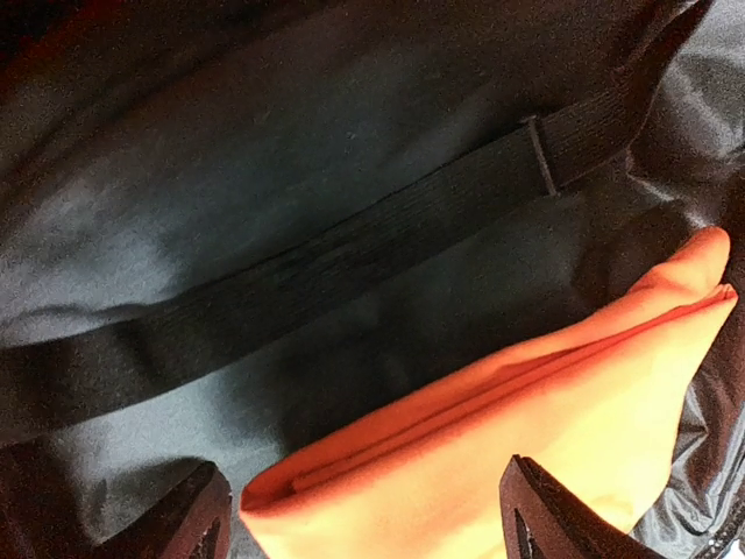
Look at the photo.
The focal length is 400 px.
> Placing a thin print of this photo face down on a lightbox and looking down through the paper, which side would the cloth seen at column 583, row 398 appear on: right or left?
left
> Suppose two grippers wait at opposite side edges of the image. Which one, right or left, has the shorter reach to the cloth seen at column 583, row 398?
right
